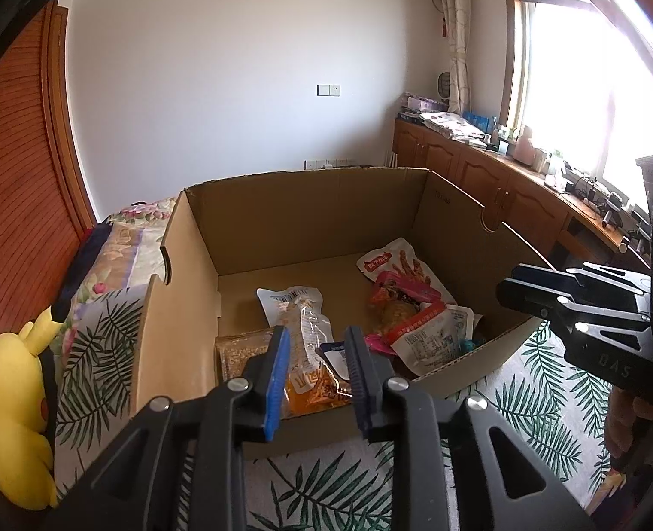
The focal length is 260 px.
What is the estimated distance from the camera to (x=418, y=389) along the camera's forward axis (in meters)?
0.07

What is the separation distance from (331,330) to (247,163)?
72.30 inches

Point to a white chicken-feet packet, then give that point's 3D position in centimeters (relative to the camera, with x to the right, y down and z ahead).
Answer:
(396,258), at (9.0, -0.9, 32.9)

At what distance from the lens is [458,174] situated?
4.728ft

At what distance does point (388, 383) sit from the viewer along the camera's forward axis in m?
0.08

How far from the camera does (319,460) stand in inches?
6.50

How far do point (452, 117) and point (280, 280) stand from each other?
6.024ft

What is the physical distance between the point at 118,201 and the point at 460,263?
7.376ft

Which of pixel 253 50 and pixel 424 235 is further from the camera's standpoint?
pixel 253 50

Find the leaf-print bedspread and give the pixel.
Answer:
(329, 484)

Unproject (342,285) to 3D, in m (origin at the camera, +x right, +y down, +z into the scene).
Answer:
(0.019, 0.024, 0.317)

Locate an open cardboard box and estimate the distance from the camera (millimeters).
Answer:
[312,213], 305 millimeters

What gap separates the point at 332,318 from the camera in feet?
0.91

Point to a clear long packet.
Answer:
(304,321)

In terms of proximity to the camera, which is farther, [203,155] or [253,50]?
[203,155]

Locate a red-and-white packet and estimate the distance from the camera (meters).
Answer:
(428,338), 0.214 meters

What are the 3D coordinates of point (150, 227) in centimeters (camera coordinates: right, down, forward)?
(-67.6, -14.9, 84.4)

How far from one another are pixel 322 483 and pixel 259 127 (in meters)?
1.95

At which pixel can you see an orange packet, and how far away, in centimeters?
(317, 389), 19.4 centimeters

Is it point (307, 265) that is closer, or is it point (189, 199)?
point (189, 199)

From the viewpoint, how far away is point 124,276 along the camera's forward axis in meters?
0.59

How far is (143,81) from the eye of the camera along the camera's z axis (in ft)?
3.62

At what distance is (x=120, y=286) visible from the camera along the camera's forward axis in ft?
1.84
